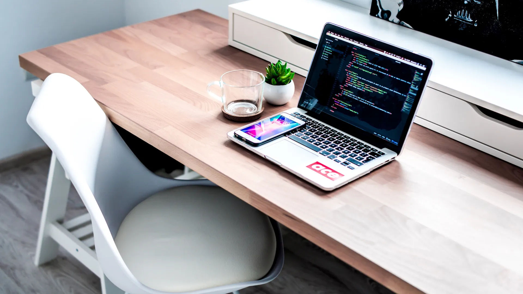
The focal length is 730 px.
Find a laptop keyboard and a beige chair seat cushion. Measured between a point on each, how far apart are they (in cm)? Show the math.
Laptop keyboard: pixel (333, 144), depth: about 155.0 cm
Beige chair seat cushion: pixel (196, 240), depth: about 162.6 cm
Offset in the image plane: about 36.6 cm
Depth offset = 162.6 - 155.0 = 7.6 cm
Total distance = sqrt(offset in the image plane^2 + depth offset^2) = sqrt(36.6^2 + 7.6^2) = 37.4 cm
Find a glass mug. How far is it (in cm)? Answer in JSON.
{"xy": [240, 91], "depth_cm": 165.3}
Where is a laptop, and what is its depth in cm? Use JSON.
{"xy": [349, 109], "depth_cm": 158.7}
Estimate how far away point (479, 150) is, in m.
1.591
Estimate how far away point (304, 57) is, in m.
1.835
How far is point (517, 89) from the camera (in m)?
1.619
